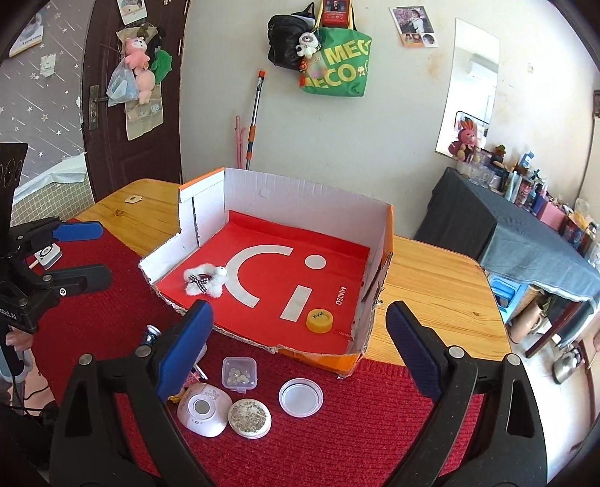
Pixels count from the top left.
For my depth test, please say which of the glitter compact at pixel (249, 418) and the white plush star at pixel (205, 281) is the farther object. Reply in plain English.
Comparing how far the glitter compact at pixel (249, 418) and the white plush star at pixel (205, 281) are from the camera, the farther is the white plush star.
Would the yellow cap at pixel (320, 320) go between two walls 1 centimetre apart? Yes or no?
no
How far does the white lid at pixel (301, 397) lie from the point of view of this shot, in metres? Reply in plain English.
The white lid at pixel (301, 397) sits 0.183 metres from the camera.
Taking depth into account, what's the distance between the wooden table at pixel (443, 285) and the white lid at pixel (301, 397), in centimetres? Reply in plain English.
The Euclidean distance from the wooden table at pixel (443, 285) to the white lid at pixel (301, 397) measures 30.6 centimetres.
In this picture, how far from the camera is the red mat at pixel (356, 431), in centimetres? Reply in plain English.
Seen from the camera, the red mat at pixel (356, 431) lies at a depth of 15.6 centimetres.
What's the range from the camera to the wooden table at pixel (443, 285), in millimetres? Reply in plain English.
The distance from the camera to the wooden table at pixel (443, 285) is 343 millimetres.
